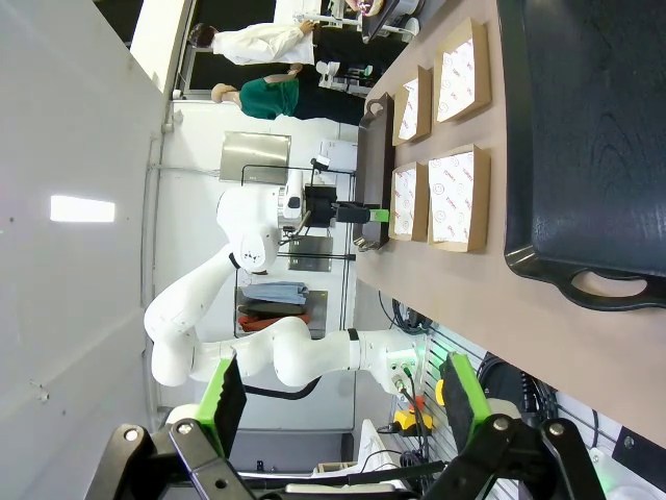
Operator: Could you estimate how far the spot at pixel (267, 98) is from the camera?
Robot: 2.69 m
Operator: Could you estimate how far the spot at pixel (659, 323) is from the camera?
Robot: 0.21 m
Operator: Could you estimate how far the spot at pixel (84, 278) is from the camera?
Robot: 2.51 m
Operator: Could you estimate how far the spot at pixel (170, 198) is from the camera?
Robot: 4.20 m
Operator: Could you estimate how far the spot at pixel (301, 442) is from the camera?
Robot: 4.79 m
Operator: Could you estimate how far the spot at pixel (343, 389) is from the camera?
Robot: 4.60 m
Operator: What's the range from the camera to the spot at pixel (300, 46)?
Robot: 2.13 m
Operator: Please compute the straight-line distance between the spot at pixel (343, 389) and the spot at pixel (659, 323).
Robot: 4.68 m
